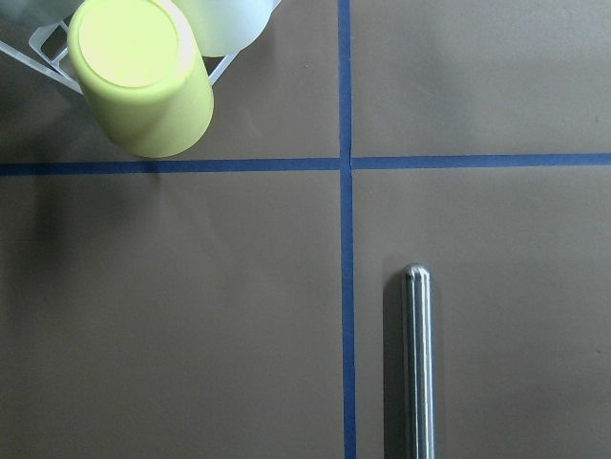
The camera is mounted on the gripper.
Looking through the camera, the spot at (17, 140) is about 0.356 meters away.
The depth at the spot at (131, 225) is 0.358 meters.
The spot at (424, 109) has a depth from the camera of 0.358 meters.
The spot at (366, 88) has a depth from the camera of 0.357 meters.
distance from the spot at (179, 187) to the spot at (131, 225) is roughly 0.049 meters
The camera sees the spot at (179, 187) at a depth of 0.358 meters.
